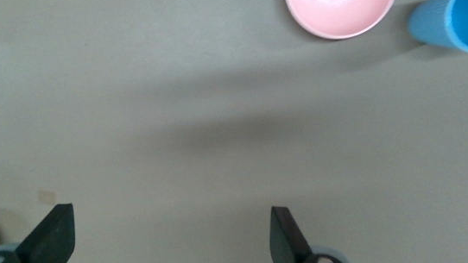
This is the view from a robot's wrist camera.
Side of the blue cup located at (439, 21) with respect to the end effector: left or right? Right.
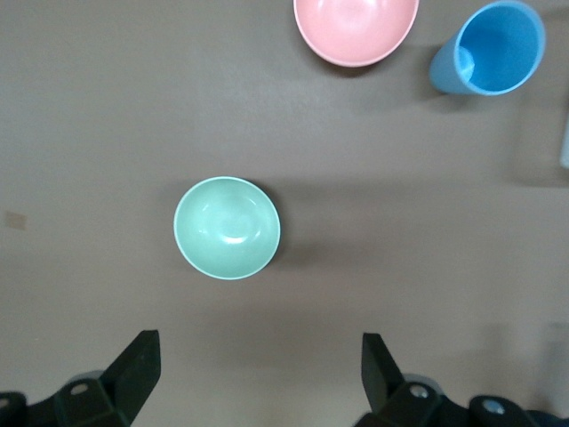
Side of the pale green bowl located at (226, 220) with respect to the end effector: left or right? Left.
